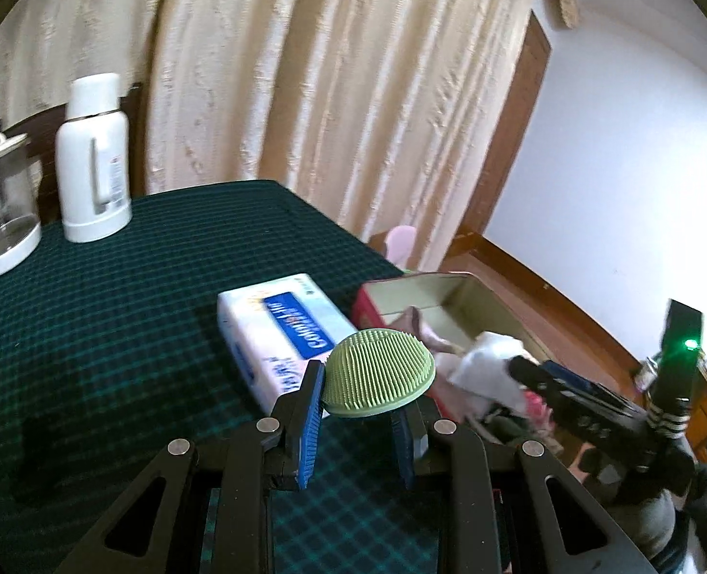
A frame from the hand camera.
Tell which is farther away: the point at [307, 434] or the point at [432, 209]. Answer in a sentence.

The point at [432, 209] sits farther back.

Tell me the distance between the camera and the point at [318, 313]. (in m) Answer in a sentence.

It's 0.246 m away.

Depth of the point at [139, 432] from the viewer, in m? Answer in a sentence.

The depth is 0.162 m.

